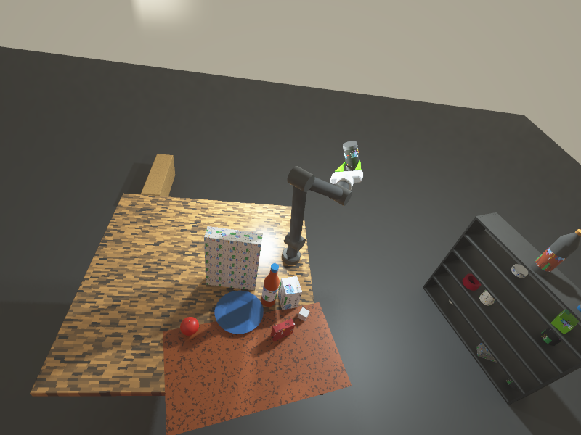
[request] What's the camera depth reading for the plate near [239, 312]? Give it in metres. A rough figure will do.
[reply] 1.3 meters
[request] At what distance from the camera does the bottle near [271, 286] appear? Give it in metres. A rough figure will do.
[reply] 1.3 meters
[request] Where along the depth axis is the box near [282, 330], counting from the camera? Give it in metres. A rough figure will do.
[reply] 1.2 meters
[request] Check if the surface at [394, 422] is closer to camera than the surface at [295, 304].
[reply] No
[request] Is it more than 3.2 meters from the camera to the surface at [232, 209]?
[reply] No
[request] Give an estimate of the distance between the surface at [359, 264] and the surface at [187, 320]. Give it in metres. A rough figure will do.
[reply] 1.8 meters
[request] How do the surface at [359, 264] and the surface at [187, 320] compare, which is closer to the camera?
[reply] The surface at [187, 320]
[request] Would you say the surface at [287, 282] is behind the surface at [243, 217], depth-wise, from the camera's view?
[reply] No
